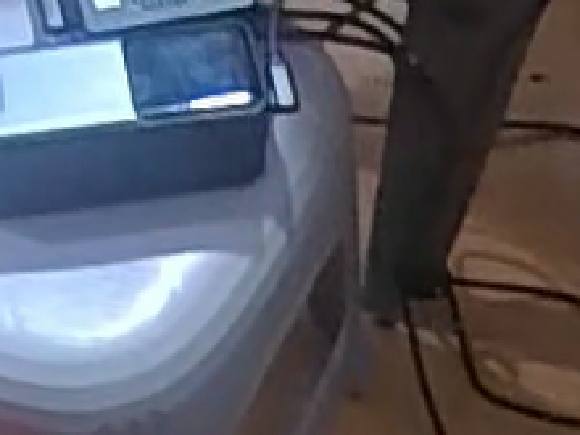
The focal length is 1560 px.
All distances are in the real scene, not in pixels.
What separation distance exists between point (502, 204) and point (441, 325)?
0.109 metres

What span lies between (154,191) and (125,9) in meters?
0.077

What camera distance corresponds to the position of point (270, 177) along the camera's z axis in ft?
2.155

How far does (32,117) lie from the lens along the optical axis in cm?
60.9

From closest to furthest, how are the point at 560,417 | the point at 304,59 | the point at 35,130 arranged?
the point at 35,130 → the point at 304,59 → the point at 560,417

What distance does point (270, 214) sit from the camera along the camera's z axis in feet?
2.141

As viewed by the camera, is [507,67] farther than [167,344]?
Yes

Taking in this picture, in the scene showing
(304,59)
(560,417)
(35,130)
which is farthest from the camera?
(560,417)

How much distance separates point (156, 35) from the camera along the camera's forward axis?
2.094 feet

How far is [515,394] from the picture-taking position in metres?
0.944

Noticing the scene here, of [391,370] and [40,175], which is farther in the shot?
[391,370]

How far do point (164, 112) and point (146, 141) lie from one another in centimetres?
1.5

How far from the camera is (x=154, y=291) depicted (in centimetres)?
63.0

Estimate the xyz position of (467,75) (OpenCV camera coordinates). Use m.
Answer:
(0.085, -0.068, 0.764)

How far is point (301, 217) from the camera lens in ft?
2.228

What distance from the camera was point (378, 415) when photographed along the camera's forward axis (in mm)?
928

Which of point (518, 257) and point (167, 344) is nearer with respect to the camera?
point (167, 344)

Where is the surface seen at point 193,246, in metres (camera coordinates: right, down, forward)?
(-0.039, 0.012, 0.637)

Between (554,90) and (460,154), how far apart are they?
348mm

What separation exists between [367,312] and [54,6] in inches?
13.78

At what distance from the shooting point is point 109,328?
62.4 cm

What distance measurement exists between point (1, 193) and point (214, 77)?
3.83 inches

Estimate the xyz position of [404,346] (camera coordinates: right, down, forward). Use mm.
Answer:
(69, 78, 945)
